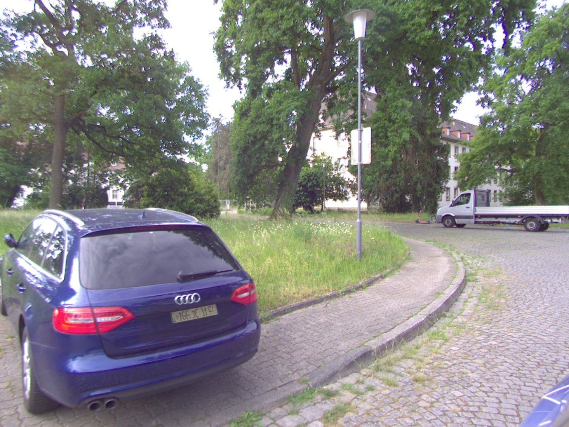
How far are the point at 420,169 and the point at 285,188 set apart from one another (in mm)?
18564

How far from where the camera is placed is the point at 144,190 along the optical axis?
26.4 meters

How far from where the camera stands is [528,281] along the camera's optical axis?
800 centimetres

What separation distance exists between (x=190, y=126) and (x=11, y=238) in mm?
36381

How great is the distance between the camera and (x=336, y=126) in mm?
18276

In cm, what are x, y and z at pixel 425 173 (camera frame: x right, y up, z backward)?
(1275, 355, -3655)

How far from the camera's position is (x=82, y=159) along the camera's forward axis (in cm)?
4038

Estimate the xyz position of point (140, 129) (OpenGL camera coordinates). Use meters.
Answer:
(-8.78, 4.92, -22.58)

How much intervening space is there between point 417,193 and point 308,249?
105 ft

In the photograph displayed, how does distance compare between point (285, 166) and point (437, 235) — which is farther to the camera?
point (285, 166)

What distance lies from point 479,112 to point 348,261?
44.8 meters

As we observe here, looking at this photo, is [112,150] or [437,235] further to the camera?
[112,150]

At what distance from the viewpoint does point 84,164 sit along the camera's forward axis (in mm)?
40133

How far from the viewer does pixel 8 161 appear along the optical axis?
40087 millimetres

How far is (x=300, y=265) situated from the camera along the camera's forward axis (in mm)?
6981

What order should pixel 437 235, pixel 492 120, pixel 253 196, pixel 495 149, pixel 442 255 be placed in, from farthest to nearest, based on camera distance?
pixel 495 149, pixel 492 120, pixel 253 196, pixel 437 235, pixel 442 255

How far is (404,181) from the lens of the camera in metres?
35.7

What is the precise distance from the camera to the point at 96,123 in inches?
967

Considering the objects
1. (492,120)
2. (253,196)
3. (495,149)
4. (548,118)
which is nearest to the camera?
(253,196)

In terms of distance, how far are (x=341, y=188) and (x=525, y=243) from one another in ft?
93.4

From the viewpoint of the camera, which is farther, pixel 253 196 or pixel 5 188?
pixel 5 188

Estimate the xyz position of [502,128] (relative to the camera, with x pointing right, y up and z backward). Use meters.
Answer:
(25.76, 9.75, -48.73)

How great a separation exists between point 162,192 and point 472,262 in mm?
19533
